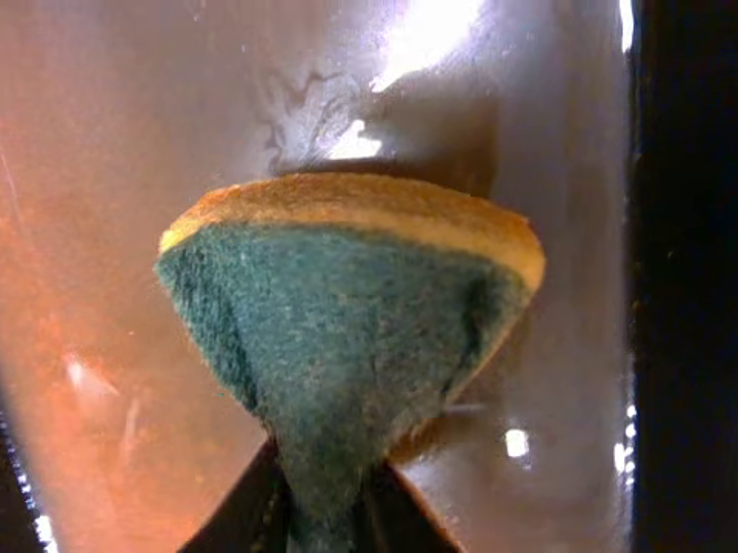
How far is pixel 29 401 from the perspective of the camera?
136mm

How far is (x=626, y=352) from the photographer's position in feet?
0.38

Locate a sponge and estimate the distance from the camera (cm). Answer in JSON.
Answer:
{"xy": [346, 307], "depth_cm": 7.8}

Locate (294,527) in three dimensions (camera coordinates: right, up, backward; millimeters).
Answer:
(-12, -40, -78)

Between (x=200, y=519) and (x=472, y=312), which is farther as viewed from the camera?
(x=200, y=519)

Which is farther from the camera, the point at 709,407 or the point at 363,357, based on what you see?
the point at 709,407

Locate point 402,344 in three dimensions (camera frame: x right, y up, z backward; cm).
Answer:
(0.5, -1.1, -7.9)

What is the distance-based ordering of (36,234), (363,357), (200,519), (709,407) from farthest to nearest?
(200,519) > (36,234) > (709,407) > (363,357)

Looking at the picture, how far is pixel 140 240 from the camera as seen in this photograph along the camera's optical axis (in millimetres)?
120

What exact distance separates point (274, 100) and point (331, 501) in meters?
0.08

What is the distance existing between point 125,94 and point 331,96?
0.05 m

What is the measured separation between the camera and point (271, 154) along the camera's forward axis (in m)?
0.11

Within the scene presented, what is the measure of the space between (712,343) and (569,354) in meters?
0.03

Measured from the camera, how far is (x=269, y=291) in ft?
0.26

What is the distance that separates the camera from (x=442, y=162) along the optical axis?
0.356 ft

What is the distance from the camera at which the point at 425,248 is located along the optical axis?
8.1 cm

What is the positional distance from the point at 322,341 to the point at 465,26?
0.227 feet

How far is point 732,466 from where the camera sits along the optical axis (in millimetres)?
95
